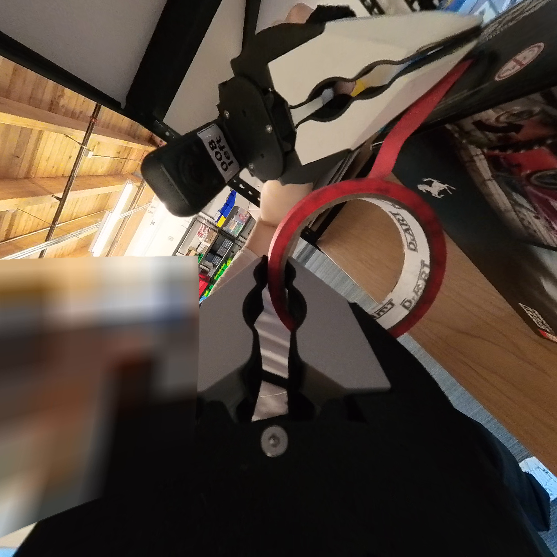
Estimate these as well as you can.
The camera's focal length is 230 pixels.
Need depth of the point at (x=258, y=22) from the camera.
101.3 cm
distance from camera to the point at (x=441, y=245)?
11.6 cm
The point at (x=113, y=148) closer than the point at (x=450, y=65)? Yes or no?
no
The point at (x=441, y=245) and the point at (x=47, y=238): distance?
417.5 cm
